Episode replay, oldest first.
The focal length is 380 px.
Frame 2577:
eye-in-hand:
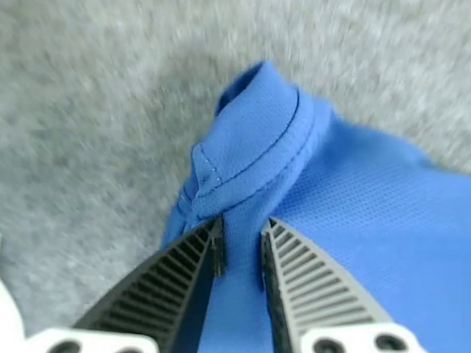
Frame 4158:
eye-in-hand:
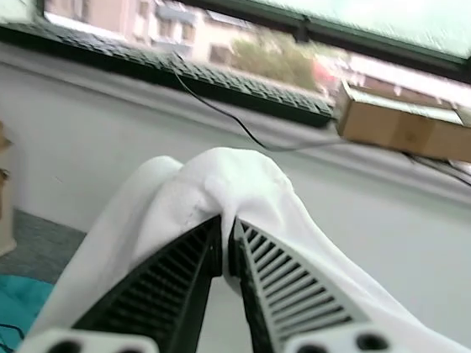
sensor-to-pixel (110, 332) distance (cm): 8
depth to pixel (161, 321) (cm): 9
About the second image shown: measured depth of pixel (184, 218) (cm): 14
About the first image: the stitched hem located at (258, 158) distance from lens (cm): 13
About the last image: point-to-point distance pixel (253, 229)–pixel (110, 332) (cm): 6
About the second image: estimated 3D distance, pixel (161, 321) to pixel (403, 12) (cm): 46
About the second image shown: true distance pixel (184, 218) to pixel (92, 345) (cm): 7
